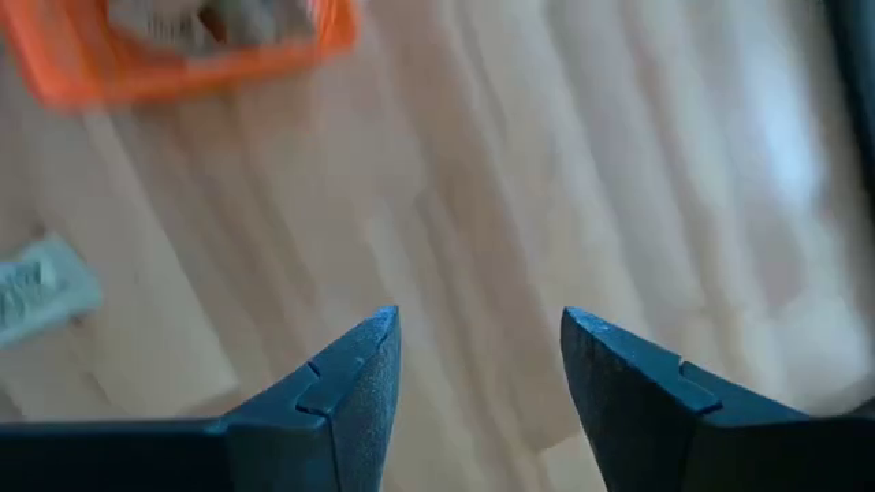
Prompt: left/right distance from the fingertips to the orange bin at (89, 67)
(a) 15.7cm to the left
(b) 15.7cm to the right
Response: (a)

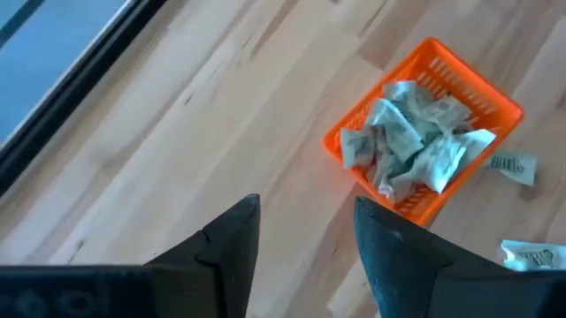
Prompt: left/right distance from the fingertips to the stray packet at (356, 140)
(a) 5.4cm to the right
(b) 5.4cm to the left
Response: (a)

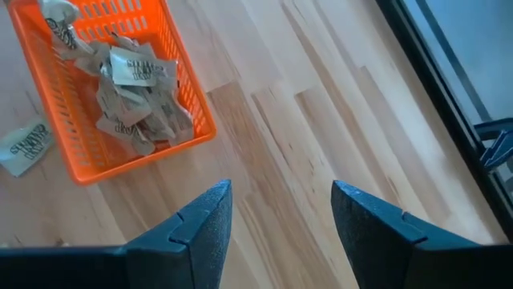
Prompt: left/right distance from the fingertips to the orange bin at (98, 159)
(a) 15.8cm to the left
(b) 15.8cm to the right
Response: (a)

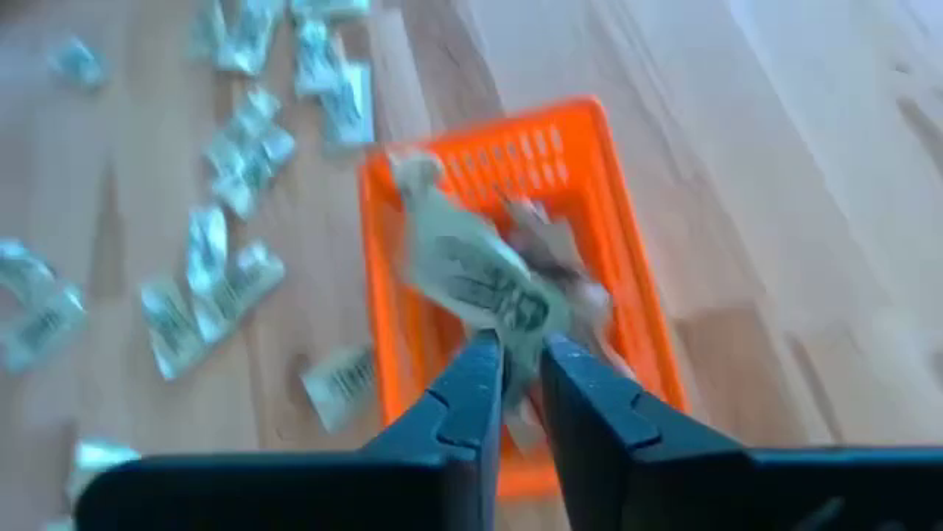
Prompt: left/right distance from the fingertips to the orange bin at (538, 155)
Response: 1.8cm to the right

